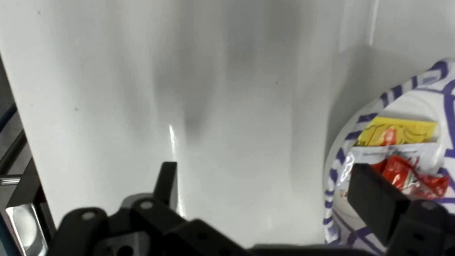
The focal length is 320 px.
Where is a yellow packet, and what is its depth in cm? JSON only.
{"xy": [388, 131], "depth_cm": 21.9}
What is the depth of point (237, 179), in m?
0.212
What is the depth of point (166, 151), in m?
0.190
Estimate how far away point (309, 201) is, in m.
0.238
